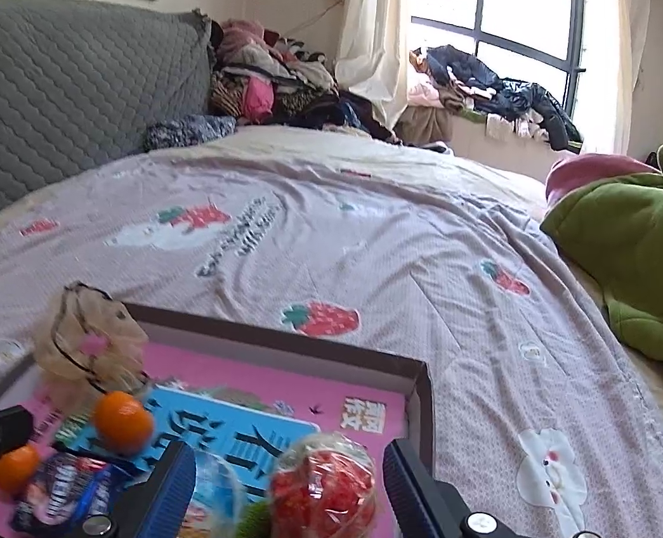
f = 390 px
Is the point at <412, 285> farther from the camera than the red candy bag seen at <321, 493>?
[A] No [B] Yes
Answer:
B
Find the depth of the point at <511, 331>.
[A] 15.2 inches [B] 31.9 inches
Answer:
A
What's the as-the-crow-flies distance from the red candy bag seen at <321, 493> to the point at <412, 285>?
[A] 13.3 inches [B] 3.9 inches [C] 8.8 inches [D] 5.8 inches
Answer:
A
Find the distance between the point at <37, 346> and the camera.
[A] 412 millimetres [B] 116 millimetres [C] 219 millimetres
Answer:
C
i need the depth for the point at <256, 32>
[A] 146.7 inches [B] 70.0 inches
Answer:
B
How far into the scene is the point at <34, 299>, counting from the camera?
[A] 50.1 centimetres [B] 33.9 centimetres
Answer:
B
